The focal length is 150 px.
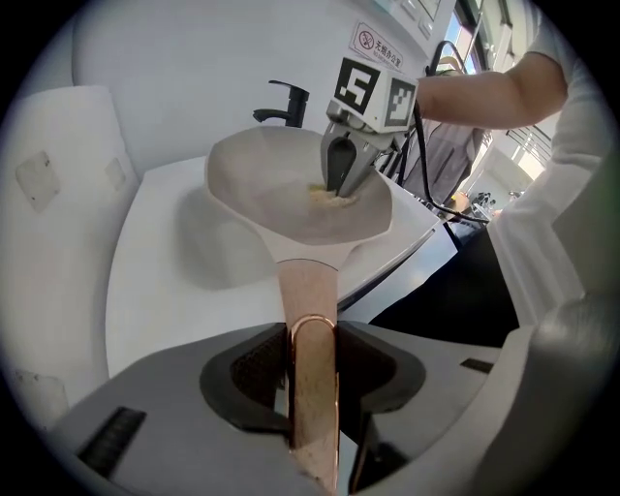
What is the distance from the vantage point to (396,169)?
24.22 inches

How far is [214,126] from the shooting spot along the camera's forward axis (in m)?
0.253

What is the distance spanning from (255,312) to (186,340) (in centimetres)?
7.8

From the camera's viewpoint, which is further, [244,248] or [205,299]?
[244,248]

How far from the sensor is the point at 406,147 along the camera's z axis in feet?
1.789

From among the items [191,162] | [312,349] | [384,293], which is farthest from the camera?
[384,293]

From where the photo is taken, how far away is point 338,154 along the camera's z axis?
206 mm

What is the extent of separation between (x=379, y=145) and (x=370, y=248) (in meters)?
0.158

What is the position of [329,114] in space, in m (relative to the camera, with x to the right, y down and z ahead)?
(0.025, -0.173, 0.147)

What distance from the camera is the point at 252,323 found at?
133mm

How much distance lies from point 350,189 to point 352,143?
0.066m

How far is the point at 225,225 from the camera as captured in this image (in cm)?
19.1

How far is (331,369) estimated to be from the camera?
7.4 centimetres

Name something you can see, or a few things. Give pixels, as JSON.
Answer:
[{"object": "pan", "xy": [292, 189]}]

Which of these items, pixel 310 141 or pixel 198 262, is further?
pixel 310 141

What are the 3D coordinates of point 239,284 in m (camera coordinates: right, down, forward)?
(-0.079, 0.039, 0.152)

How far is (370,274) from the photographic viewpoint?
21.1 centimetres
